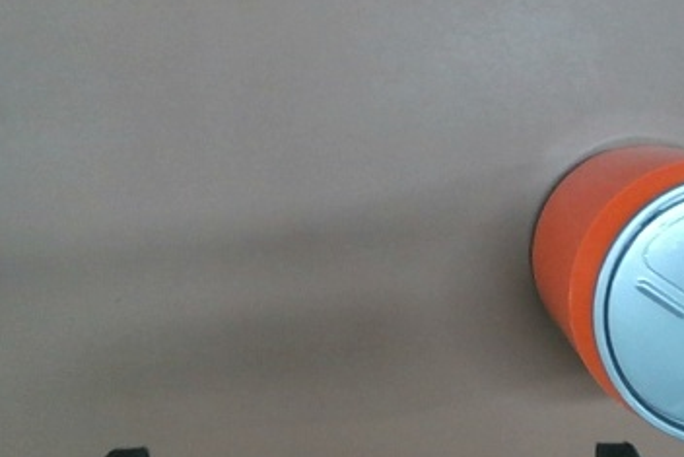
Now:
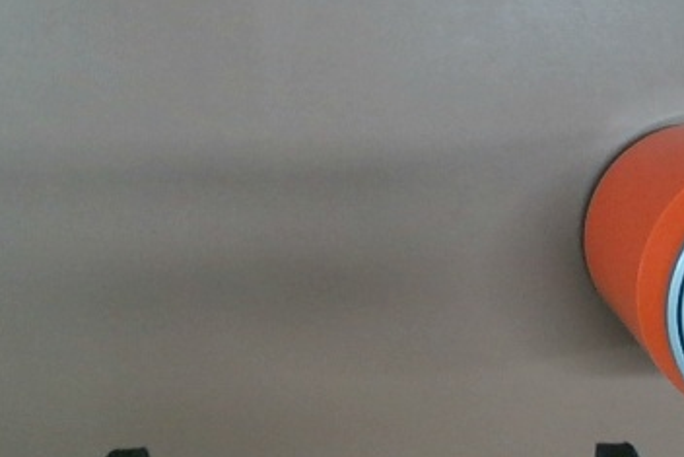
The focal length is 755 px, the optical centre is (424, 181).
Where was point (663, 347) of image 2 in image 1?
[597, 362]
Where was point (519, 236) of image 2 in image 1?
[471, 270]
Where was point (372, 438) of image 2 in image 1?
out of view
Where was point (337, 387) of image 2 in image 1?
[309, 436]
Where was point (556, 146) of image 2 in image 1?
[497, 181]
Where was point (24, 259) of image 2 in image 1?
out of view
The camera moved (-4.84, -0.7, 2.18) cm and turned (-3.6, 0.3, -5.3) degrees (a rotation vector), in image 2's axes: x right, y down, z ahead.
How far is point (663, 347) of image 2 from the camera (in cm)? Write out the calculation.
Same point in image 1: (597, 362)
Lens distortion: small
Corrected for the turn = (597, 362) rotated by (3.6, -0.3, 5.3) degrees = (576, 327)
Shift in x = 576 - 663 = -87 px
Pixels from centre = 576 - 424 = 152 px
Depth = (focal length * move right - pixels from centre * move ahead) / shift = (755 * (-4.84) - 152 * 2.18) / (-87) = (-3654.2 - 331.36) / (-87) = -3985.56 / (-87) = 45.8 cm
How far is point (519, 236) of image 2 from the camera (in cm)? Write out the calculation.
Same point in image 1: (471, 270)
Lens distortion: small
Corrected for the turn = (471, 270) rotated by (3.6, -0.3, 5.3) degrees = (461, 226)
Shift in x = 461 - 519 = -58 px
Pixels from centre = 461 - 424 = 37 px
Depth = (focal length * move right - pixels from centre * move ahead) / shift = (755 * (-4.84) - 37 * 2.18) / (-58) = (-3654.2 - 80.66) / (-58) = -3734.86 / (-58) = 64.4 cm
